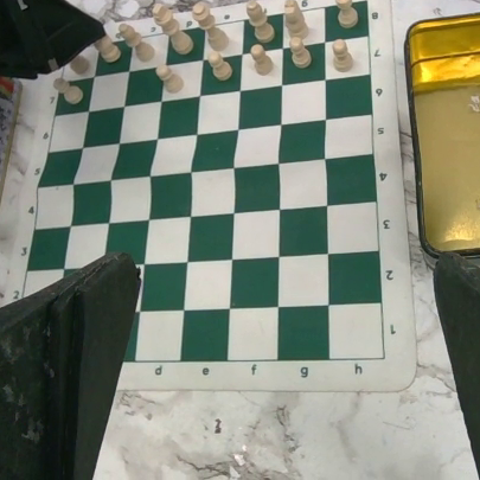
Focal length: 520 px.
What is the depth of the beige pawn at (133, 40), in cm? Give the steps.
Real span ~ 4.0 cm
Opposite edges: (118, 25), (151, 58)
Apparent span = sqrt((151 - 118)**2 + (58 - 25)**2) = 47 px
Depth = focal length * real span / apparent span = 520 * 4.0 / 47 = 44.3 cm
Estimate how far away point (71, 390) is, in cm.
10.7
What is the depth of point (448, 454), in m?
0.318
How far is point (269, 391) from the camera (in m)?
0.356
